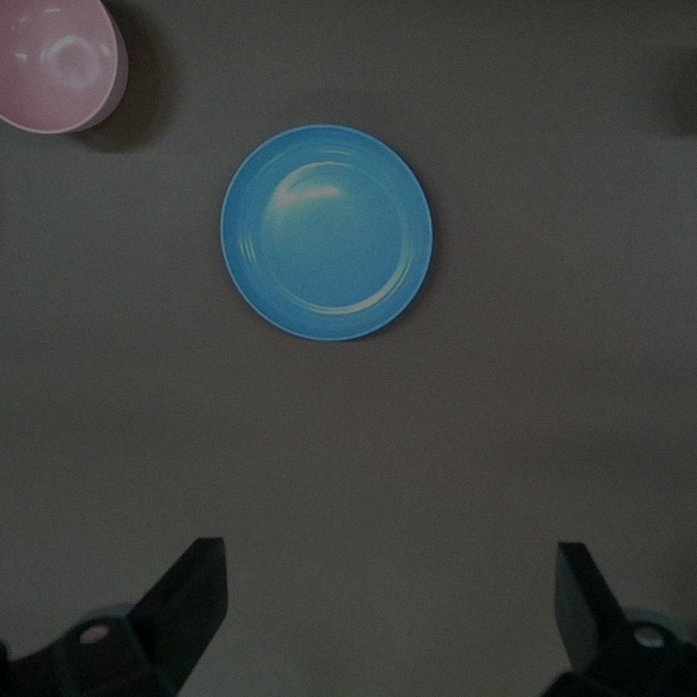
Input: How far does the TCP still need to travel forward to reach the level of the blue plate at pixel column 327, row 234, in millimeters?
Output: 396 mm ahead.
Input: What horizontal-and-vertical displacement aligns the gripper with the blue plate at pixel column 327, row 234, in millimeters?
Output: Move the gripper 88 mm to the left and 127 mm up.
